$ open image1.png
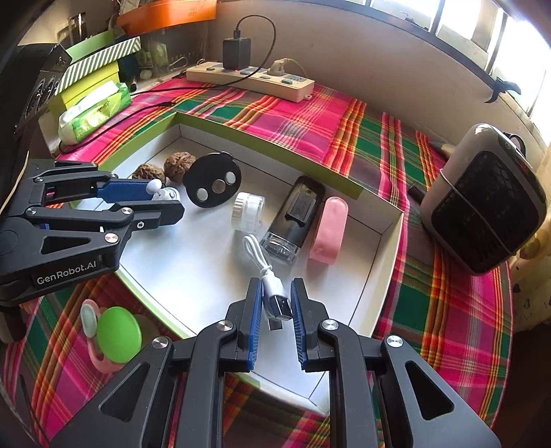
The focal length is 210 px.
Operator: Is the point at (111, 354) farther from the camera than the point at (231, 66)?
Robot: No
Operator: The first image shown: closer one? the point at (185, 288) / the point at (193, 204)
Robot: The point at (185, 288)
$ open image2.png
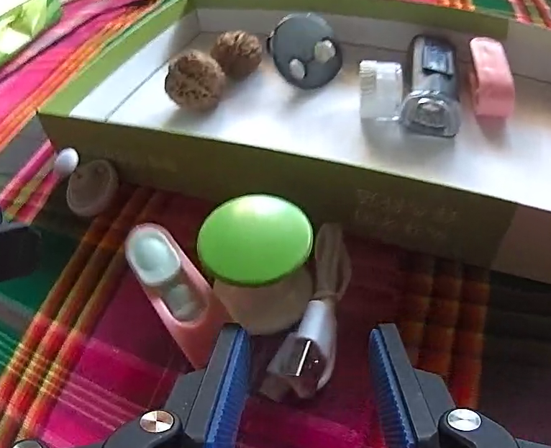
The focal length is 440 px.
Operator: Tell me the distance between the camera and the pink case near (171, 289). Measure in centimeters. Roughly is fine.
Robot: 13 cm
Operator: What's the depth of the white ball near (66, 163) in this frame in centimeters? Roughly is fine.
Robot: 16 cm
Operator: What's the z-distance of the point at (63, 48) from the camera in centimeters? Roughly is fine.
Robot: 32 cm
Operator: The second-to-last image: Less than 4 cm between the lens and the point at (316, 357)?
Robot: No
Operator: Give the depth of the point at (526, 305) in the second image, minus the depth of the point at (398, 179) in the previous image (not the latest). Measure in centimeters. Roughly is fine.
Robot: -9 cm
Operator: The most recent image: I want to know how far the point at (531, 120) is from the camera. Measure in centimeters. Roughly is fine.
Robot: 19 cm
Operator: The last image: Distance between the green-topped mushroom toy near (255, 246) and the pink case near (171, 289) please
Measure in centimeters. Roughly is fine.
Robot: 3 cm
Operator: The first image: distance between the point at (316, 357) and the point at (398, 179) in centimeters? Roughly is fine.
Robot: 23 cm
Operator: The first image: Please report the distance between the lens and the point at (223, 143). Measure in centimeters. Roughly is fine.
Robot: 18 cm
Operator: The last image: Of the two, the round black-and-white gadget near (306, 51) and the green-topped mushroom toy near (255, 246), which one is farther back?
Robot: The round black-and-white gadget
